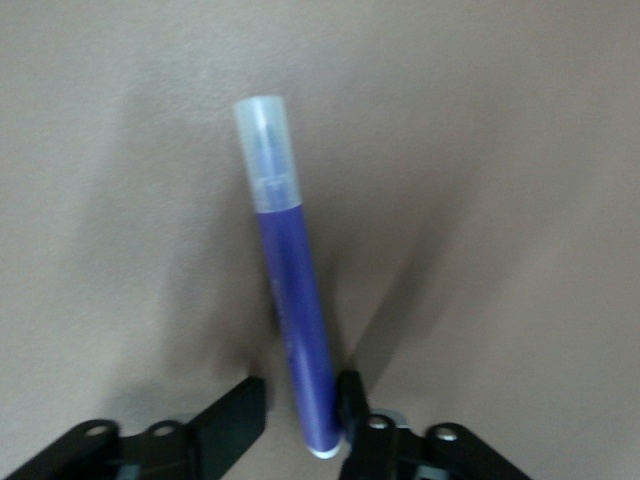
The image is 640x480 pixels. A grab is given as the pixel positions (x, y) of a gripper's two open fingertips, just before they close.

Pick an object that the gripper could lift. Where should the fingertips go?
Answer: [[242, 301], [347, 280]]

